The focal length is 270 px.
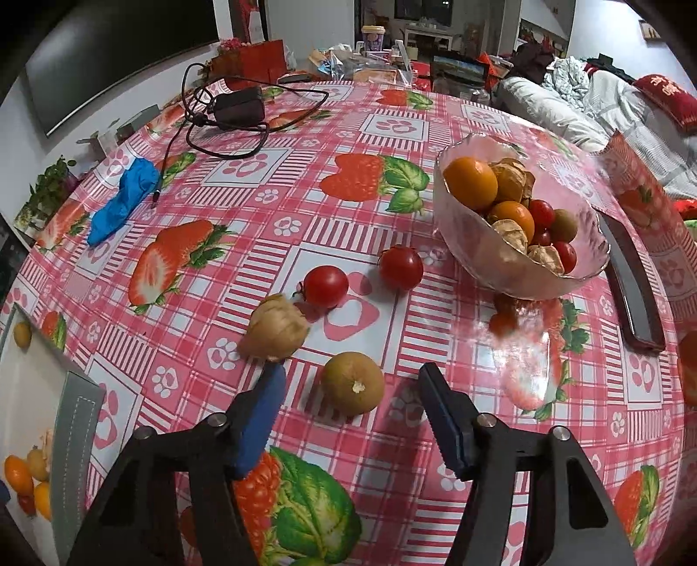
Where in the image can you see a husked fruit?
(275,333)

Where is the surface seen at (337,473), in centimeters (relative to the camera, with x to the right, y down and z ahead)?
(-0.6, 7.6, 9.9)

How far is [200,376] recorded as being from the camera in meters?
0.120

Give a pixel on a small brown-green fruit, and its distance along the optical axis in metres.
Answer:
(353, 383), 0.098 metres

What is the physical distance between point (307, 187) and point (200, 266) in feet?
0.328

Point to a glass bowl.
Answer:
(479,261)

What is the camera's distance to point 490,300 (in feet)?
0.469

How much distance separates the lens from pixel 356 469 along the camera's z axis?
0.100 m

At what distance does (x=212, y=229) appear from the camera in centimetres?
17.5

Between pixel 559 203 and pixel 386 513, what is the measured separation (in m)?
0.219

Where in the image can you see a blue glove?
[123, 198]

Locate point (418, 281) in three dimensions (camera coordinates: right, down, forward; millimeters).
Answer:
(35, -9, 137)

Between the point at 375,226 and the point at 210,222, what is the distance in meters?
0.124

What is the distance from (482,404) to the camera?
4.43 inches

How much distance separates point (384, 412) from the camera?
11.3cm

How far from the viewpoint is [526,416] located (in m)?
0.107

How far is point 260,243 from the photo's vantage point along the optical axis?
165 millimetres

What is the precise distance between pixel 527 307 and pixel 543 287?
29mm

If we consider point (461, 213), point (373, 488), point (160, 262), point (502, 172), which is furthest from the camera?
point (160, 262)

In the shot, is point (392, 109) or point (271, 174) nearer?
point (271, 174)

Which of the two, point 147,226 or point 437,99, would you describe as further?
point 437,99
